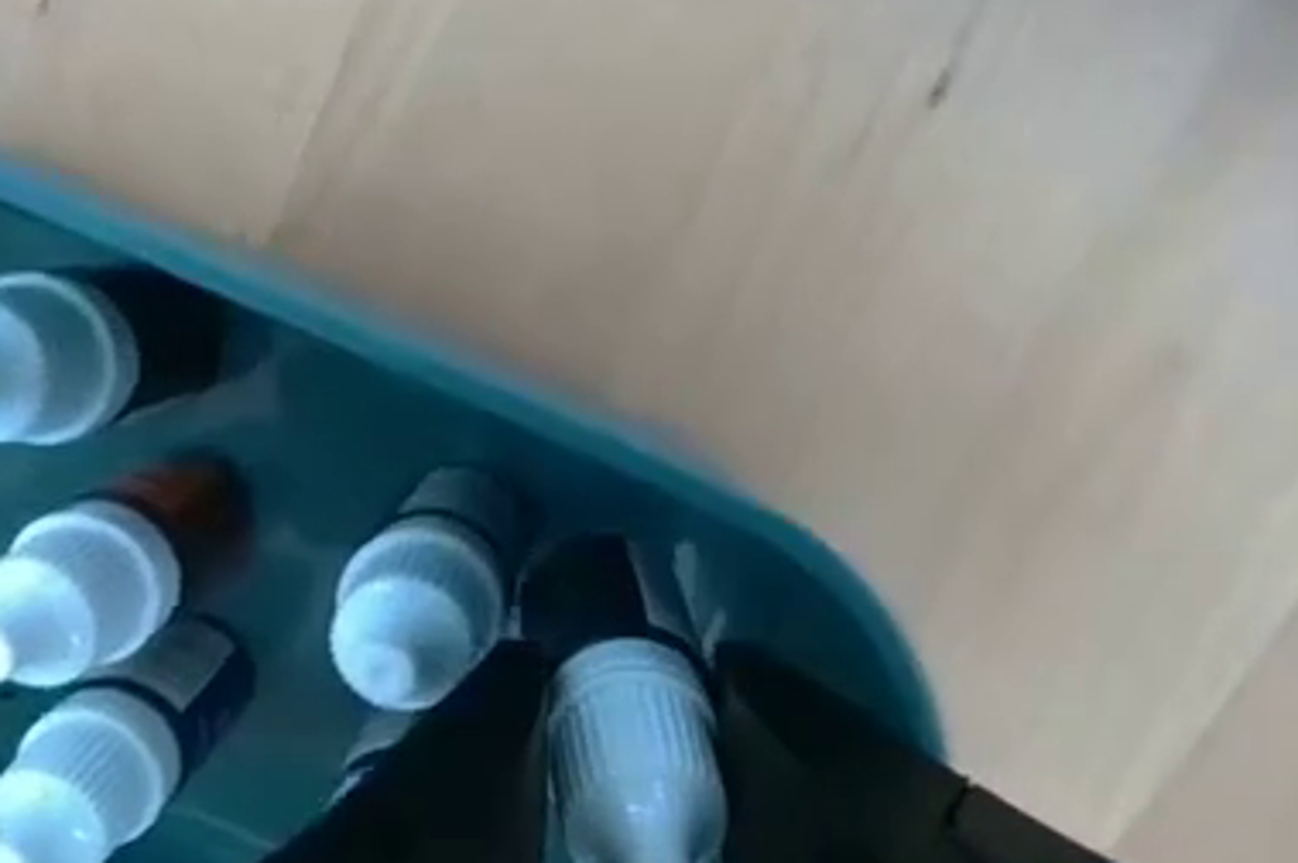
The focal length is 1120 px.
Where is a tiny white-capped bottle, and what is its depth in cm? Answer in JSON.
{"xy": [642, 796], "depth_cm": 9.0}
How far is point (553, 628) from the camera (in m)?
0.113
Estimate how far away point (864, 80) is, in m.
0.131
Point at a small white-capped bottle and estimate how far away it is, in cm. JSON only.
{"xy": [114, 748], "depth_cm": 12.3}
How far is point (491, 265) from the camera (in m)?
0.141
